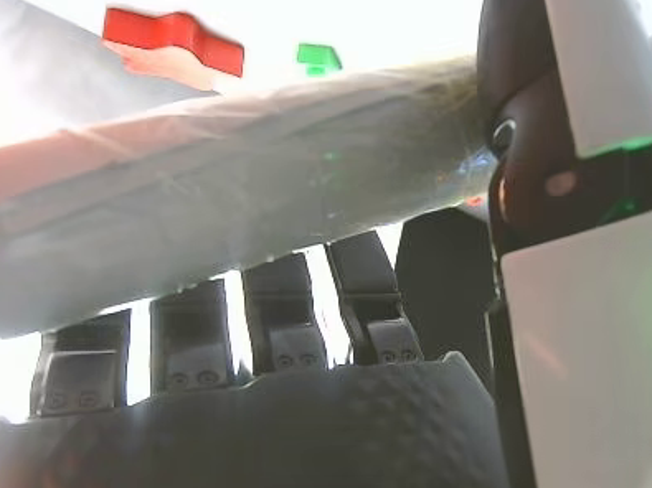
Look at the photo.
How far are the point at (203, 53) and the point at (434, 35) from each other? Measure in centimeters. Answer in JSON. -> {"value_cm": 12}
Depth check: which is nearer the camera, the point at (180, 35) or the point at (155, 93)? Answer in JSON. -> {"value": "point at (180, 35)"}
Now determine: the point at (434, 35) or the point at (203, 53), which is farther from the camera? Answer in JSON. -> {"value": "point at (203, 53)"}
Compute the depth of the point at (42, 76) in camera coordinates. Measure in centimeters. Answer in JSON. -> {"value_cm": 31}
